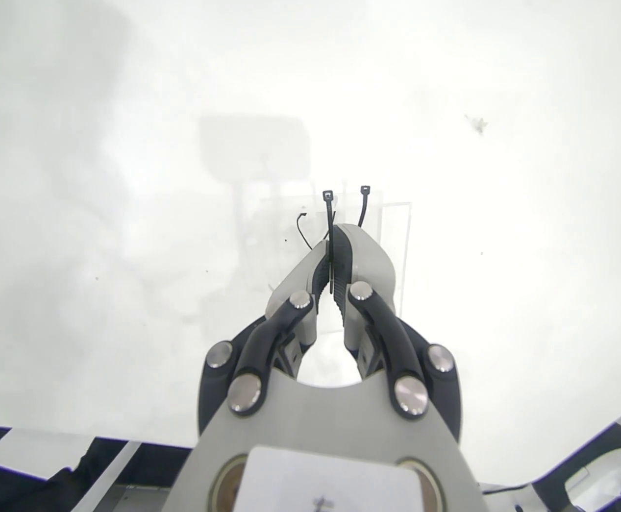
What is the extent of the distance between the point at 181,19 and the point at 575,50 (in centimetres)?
25.0

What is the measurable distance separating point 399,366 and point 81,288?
230 millimetres

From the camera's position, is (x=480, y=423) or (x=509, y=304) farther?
(x=480, y=423)

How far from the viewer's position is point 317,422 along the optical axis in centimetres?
5.7

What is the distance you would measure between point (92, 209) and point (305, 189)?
144 millimetres

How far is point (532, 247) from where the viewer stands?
0.592 ft

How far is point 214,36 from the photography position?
0.119 metres

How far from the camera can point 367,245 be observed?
0.335ft

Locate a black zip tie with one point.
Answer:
(329, 217)

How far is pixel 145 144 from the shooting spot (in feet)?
0.469

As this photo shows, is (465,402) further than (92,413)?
Yes

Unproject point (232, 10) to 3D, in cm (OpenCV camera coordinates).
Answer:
(-4.3, -13.7, 11.4)

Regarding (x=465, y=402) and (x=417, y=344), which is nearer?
(x=417, y=344)

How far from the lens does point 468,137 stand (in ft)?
0.463

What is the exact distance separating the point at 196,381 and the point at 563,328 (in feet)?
1.278

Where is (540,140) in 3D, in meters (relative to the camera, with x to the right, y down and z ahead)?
(0.174, -0.087, 0.142)

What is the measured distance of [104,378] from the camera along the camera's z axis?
0.730 ft

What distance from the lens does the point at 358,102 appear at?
13.2 cm

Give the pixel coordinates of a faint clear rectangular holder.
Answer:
(389, 252)
